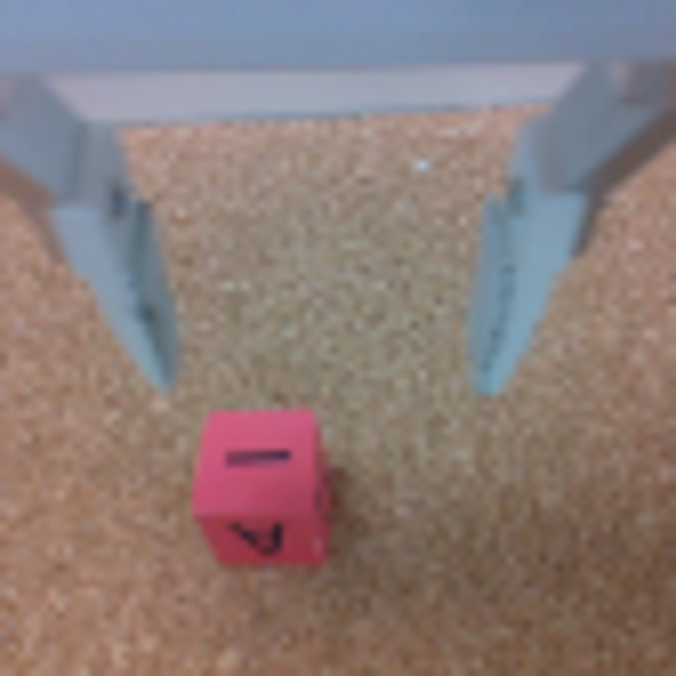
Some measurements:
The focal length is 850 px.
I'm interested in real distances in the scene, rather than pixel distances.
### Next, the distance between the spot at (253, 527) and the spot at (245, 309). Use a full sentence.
Measured point to point, the spot at (253, 527) and the spot at (245, 309) are 0.108 m apart.

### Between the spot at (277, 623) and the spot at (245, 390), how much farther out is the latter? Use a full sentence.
The range offset of the spot at (245, 390) beyond the spot at (277, 623) is 0.053 m.

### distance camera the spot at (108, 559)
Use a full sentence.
The distance between the lens and the spot at (108, 559) is 0.270 m.

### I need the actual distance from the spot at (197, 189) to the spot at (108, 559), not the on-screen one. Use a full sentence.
Measured in 3D, the distance from the spot at (197, 189) to the spot at (108, 559) is 0.170 m.

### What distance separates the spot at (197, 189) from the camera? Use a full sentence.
From where the picture was taken, the spot at (197, 189) is about 0.372 m away.

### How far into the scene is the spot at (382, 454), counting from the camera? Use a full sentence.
The spot at (382, 454) has a depth from the camera of 0.283 m.

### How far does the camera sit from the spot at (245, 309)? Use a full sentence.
Seen from the camera, the spot at (245, 309) lies at a depth of 0.328 m.

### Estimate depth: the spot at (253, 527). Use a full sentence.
The distance from the camera to the spot at (253, 527) is 0.243 m.

